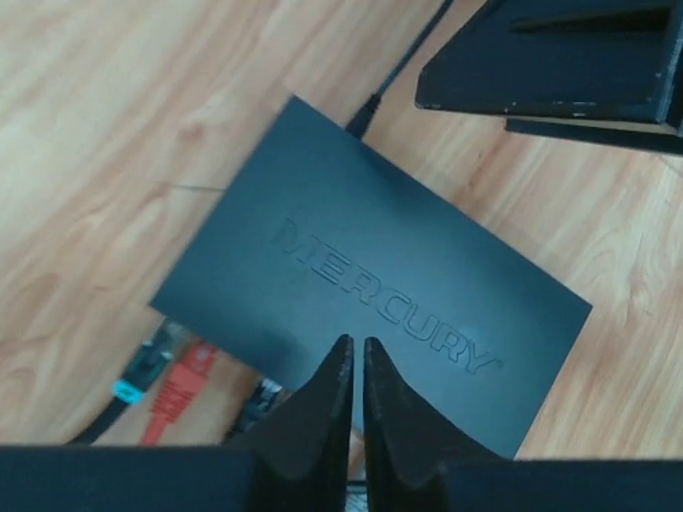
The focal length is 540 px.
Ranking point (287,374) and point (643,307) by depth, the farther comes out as point (643,307).
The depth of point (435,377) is 22 cm.
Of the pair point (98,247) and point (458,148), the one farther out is point (458,148).
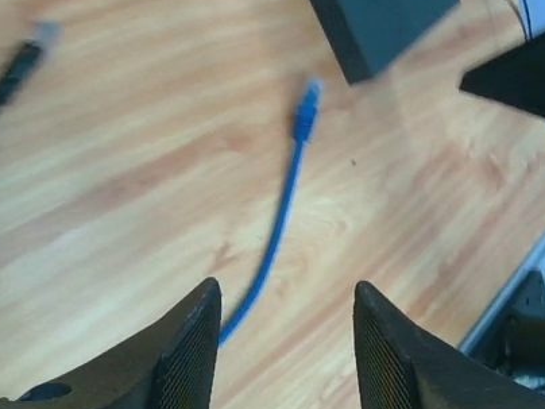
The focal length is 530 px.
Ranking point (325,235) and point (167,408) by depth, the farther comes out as point (325,235).
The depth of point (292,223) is 36 cm.
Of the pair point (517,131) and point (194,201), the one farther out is point (517,131).
